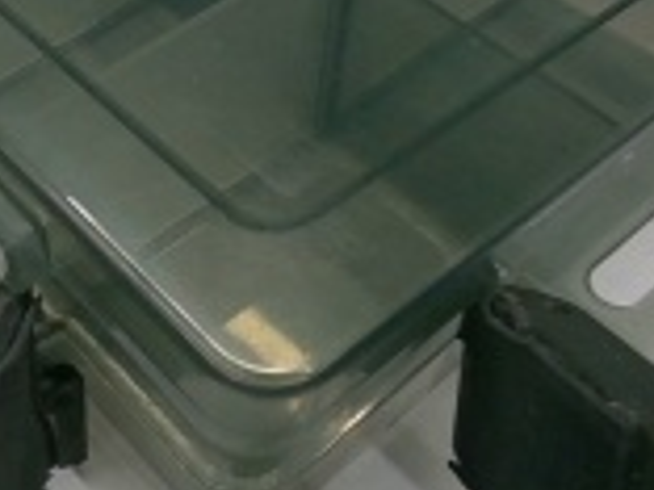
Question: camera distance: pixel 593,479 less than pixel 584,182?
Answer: Yes

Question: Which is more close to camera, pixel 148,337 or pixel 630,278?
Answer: Pixel 148,337 is closer.

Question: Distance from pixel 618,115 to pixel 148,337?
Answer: I'd say 5.5 cm.

